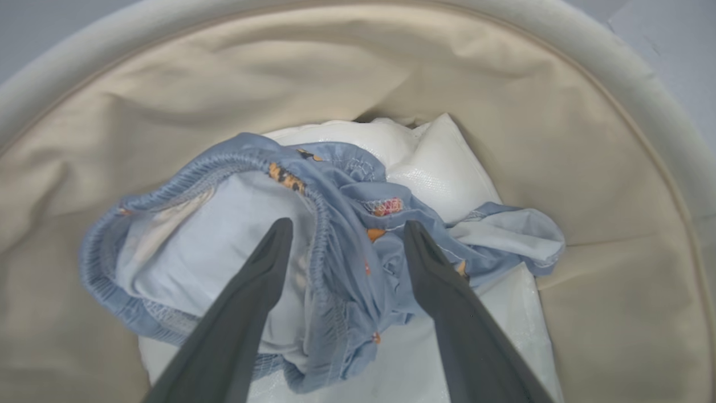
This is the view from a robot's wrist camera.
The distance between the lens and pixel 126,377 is 16.7 centimetres.
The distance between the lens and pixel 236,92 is 14.3 centimetres.
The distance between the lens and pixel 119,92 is 11.9 centimetres.
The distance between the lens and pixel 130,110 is 12.8 centimetres.
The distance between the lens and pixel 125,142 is 13.9 centimetres.
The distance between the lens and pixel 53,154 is 12.0 centimetres.
